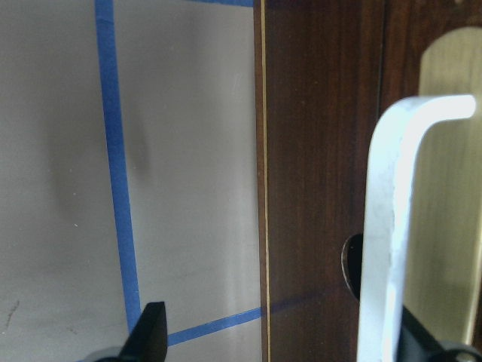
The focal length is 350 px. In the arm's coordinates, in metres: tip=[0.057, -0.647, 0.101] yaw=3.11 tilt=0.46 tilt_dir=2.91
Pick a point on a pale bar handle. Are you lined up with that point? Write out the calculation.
Pale bar handle: pixel (384, 226)
Where the gripper would land: (196, 235)
Gap right in the image ≈ 0.008 m
Gap up in the image ≈ 0.053 m
Image right, in the arm's axes = (cos(yaw), sin(yaw)) = (cos(3.11), sin(3.11)) = (-1.000, 0.032)
Image up, in the arm's axes = (-sin(yaw), cos(yaw)) = (-0.032, -1.000)
Move = gap right * image right + gap up * image up = 0.008 * (-1.000, 0.032) + 0.053 * (-0.032, -1.000) = (-0.010, -0.053) m
New position = tip + move = (0.057, -0.647) + (-0.010, -0.053) = (0.047, -0.700) m
Distance to move = sqrt((-0.010)^2 + (-0.053)^2) = 0.054 m
Lined up (within 0.02 m)? 0.054 >= 0.02, so no
